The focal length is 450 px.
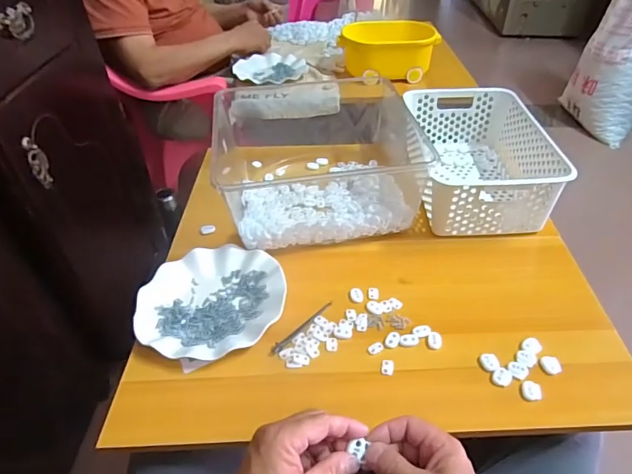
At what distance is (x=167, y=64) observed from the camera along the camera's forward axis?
1.142 m

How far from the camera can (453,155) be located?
33.71 inches

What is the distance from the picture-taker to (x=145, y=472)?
1.662 ft

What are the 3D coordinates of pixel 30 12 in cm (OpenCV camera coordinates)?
(-45.0, -35.5, 74.9)

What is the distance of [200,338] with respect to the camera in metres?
0.554

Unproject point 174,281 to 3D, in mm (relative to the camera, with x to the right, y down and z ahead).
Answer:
(-189, 61, 625)

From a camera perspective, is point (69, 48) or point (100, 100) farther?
point (100, 100)

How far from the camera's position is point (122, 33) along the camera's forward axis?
108.2 cm

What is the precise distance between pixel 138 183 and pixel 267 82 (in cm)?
39.7

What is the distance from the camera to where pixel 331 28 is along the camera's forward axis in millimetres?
1390

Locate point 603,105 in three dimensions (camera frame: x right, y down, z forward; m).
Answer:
(1.168, -0.534, 1.745)

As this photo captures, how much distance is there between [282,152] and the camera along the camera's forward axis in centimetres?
86.9

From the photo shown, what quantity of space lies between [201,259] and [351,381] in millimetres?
277

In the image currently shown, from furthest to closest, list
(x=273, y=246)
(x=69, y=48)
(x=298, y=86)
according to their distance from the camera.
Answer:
1. (x=298, y=86)
2. (x=69, y=48)
3. (x=273, y=246)

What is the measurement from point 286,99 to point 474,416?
821mm

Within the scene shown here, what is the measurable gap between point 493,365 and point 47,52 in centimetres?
85.0

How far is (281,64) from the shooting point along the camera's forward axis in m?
1.201

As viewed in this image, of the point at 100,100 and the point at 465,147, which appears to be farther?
the point at 100,100

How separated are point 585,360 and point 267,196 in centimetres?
52.1

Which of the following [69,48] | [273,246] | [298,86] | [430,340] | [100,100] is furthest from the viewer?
[298,86]

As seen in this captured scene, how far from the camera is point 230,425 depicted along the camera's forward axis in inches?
19.05

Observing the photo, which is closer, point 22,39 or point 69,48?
point 22,39

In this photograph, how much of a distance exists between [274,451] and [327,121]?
96.0 cm
